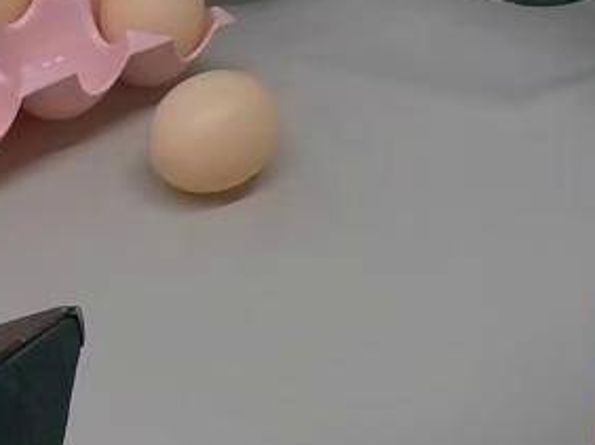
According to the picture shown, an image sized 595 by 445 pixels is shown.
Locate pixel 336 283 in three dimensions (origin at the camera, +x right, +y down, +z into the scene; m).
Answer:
(0.012, 0.020, 0.266)

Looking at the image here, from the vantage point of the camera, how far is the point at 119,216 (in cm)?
27.2

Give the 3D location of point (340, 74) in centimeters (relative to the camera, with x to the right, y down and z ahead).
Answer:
(1.8, -6.2, 35.7)

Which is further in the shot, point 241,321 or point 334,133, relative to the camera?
point 334,133

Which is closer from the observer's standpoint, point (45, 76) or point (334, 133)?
point (45, 76)

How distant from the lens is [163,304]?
24.6 cm

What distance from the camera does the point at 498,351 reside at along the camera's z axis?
0.841 feet

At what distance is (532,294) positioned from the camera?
0.913 feet

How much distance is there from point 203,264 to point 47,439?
175 mm

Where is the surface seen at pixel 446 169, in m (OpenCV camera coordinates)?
(0.057, -0.020, 0.322)

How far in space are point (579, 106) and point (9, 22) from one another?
240 mm

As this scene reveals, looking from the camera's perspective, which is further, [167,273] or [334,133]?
[334,133]

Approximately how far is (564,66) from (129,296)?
0.252 meters

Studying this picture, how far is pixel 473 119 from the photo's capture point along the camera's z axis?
352 millimetres

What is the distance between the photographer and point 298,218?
0.938 feet

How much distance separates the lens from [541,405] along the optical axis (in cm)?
24.2

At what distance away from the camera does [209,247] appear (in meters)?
0.267

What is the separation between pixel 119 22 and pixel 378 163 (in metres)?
0.108

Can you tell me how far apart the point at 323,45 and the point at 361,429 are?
0.654ft

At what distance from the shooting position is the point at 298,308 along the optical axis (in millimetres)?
254

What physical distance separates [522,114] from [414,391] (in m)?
0.166
